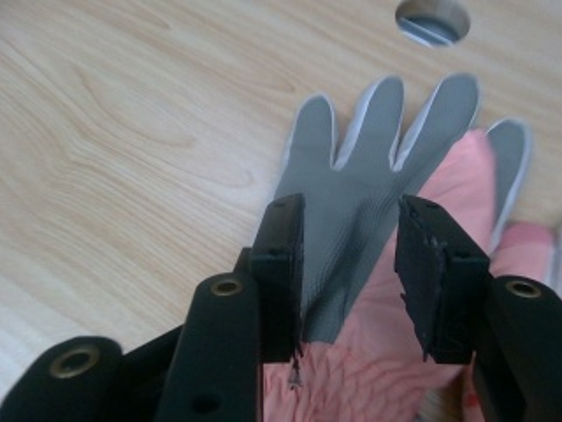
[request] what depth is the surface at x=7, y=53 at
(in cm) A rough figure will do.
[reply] Looks like 25 centimetres.
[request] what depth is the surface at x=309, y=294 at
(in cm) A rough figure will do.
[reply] Looks like 13 centimetres.
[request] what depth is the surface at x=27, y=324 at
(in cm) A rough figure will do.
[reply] Looks like 18 centimetres.
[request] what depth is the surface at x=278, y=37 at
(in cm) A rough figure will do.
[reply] Looks like 25 centimetres.
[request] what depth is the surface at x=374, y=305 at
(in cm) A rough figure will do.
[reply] Looks like 12 centimetres.
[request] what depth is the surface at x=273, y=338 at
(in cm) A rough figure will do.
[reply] Looks like 8 centimetres.
